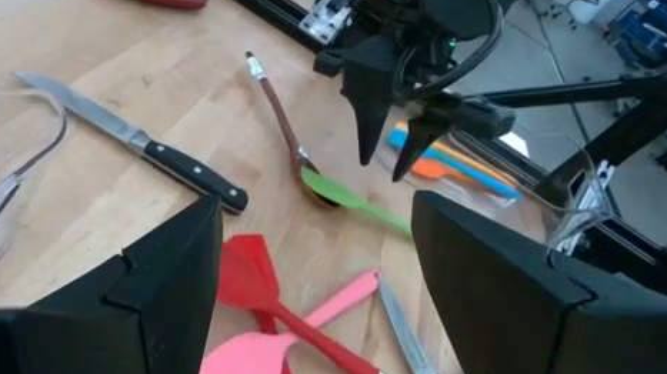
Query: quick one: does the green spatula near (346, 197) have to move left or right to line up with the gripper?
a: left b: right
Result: a
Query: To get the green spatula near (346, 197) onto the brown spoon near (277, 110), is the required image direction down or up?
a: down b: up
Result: b
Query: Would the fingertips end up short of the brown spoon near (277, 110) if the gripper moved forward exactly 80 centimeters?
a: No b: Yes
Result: a
